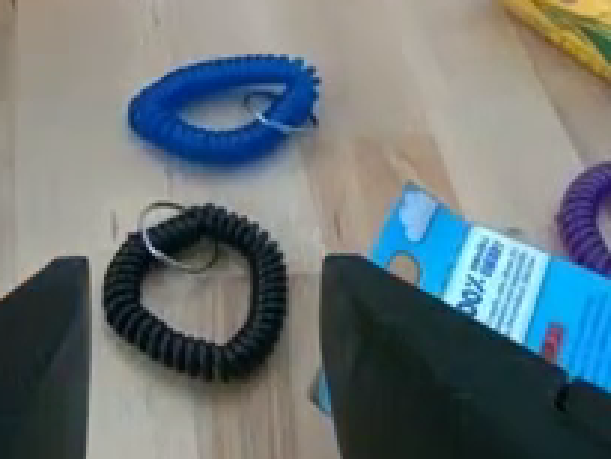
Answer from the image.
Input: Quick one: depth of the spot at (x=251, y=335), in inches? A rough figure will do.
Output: ~10 inches
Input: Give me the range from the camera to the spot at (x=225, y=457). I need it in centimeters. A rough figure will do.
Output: ~24 centimeters
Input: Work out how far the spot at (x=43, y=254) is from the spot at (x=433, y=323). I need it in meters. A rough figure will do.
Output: ~0.19 meters
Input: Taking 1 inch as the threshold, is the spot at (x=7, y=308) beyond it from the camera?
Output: yes
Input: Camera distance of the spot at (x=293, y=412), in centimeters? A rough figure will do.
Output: ~25 centimeters
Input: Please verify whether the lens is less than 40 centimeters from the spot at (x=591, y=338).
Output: yes
